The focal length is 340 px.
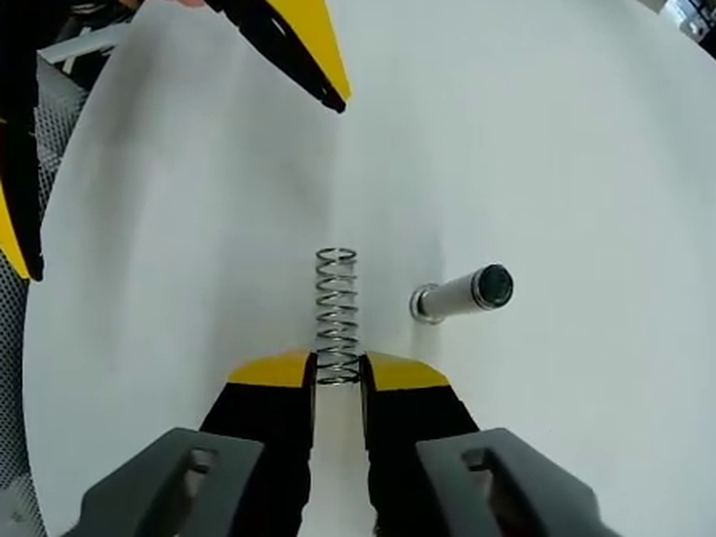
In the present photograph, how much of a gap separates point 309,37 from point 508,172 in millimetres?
130

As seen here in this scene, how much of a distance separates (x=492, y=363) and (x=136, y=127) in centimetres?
21.6

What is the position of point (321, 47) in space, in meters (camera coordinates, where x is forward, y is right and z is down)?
(0.081, -0.009, -0.062)

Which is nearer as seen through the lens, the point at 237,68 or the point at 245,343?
the point at 245,343

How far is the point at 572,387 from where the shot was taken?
14.3 cm

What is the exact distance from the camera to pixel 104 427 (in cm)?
11.1

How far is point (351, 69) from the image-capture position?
16.9cm

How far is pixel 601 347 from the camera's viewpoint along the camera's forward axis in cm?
15.0

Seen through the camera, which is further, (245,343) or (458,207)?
(458,207)

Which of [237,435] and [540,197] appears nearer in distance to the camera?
[237,435]

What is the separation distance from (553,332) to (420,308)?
0.075 metres

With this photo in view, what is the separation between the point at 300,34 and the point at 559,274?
0.161 m

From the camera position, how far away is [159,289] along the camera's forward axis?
131mm

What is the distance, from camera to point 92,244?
12.9cm

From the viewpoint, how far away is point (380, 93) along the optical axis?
0.548ft

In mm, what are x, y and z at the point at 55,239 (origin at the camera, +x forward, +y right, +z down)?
(127, -159, -8)

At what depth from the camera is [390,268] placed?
14.6 centimetres

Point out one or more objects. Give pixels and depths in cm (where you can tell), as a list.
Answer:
- bare metal pin (463, 294)
- spring (338, 303): 13.9 cm
